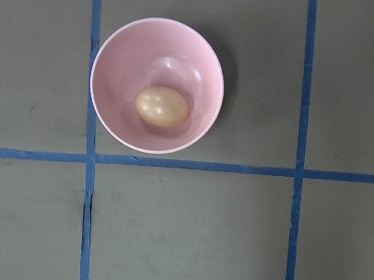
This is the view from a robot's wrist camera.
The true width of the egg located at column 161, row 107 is 5.7 cm.
